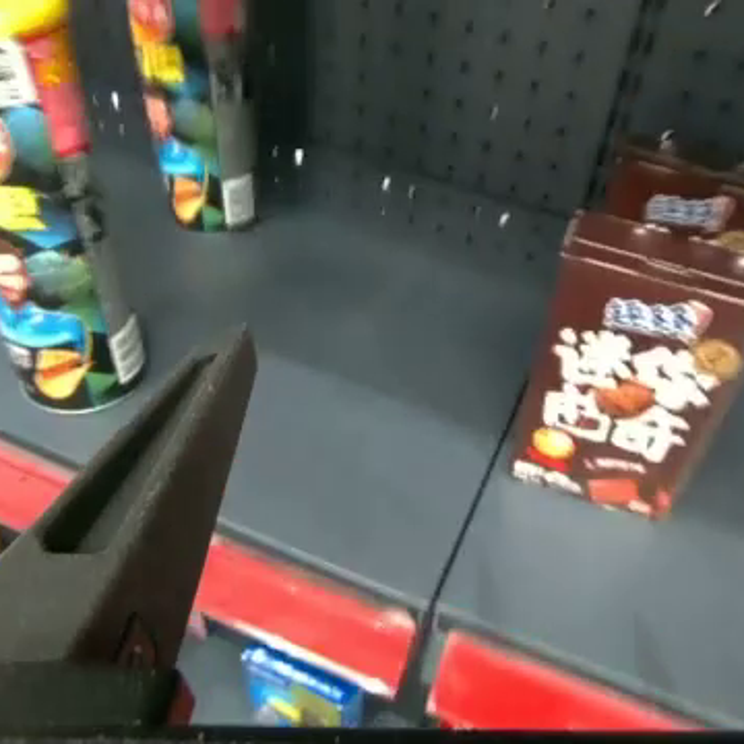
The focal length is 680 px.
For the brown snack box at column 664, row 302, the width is 8 cm.
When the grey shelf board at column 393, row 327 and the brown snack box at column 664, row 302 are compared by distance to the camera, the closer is the brown snack box.
